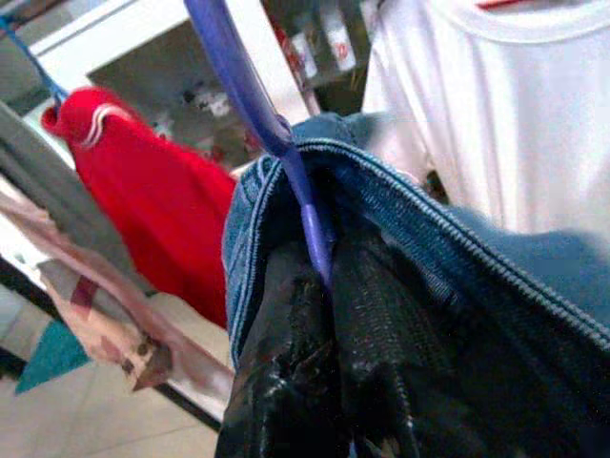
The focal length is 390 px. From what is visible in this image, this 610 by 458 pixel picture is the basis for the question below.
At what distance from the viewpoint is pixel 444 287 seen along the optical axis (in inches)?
3.41

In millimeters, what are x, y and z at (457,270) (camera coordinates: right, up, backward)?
(33, -10, -83)

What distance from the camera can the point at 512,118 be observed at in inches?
15.47

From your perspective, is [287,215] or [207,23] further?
[287,215]

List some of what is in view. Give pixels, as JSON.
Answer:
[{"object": "purple hanger", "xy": [285, 162]}]

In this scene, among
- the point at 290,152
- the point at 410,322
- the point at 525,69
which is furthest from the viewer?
the point at 525,69

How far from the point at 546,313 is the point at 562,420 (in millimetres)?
24

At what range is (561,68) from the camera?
13.44 inches

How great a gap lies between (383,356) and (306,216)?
0.132 feet

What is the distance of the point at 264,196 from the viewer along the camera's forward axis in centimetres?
9.2

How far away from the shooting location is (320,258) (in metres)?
0.083

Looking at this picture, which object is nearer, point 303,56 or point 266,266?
point 266,266

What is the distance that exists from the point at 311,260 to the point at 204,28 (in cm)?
4.9

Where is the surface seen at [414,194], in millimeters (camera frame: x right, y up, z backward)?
(23, 6, -80)

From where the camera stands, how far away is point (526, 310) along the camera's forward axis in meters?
0.074

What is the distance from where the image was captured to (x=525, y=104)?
377mm

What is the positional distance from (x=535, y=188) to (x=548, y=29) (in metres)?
0.154

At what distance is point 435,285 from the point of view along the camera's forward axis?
87mm
